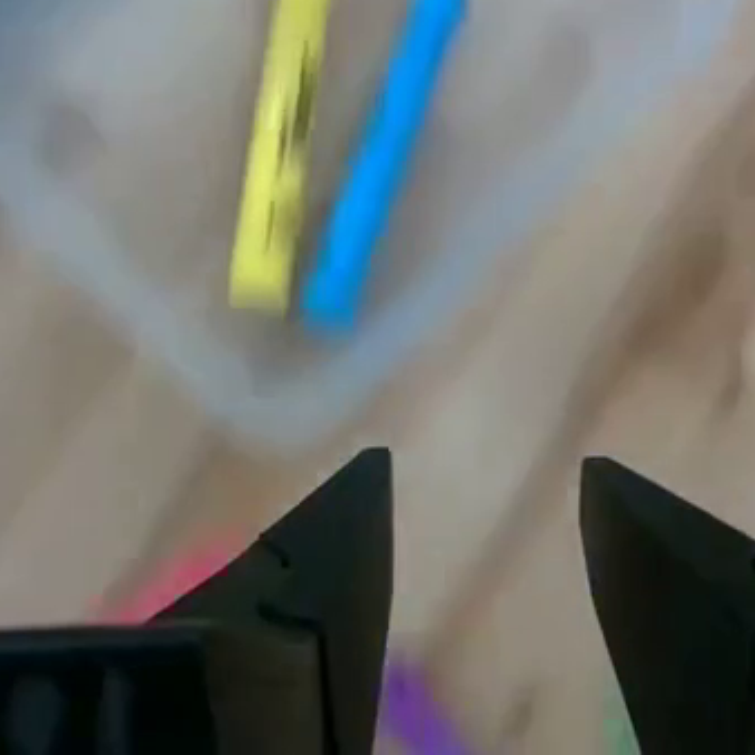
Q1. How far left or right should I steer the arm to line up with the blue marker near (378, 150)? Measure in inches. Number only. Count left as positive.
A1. 1.0

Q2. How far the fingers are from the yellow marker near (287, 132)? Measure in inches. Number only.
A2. 5.4

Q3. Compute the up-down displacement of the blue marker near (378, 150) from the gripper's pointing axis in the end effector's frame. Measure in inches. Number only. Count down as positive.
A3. -1.6

